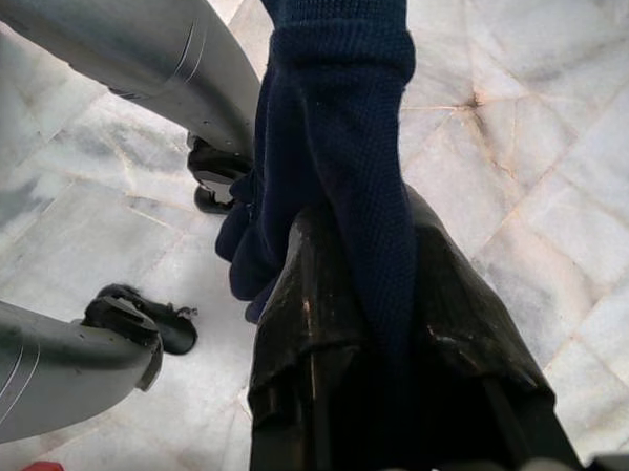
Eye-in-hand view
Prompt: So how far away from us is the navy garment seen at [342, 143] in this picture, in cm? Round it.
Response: I'd estimate 6 centimetres.

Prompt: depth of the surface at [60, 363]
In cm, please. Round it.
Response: The depth is 30 centimetres.

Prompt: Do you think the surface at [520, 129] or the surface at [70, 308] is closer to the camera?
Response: Should be the surface at [70, 308].

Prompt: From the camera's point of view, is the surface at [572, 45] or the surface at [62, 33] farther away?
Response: the surface at [572, 45]

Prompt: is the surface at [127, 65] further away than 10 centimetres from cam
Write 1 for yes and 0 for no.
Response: 1

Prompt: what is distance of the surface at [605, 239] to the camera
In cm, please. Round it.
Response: About 83 centimetres.

